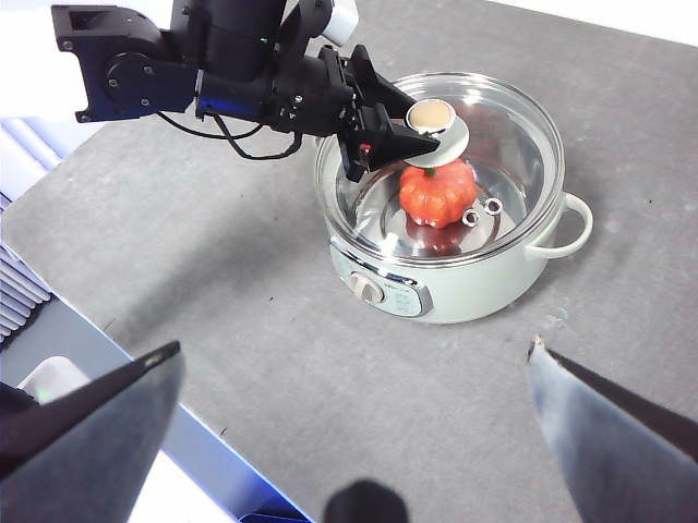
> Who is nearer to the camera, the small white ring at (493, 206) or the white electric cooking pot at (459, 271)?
white electric cooking pot
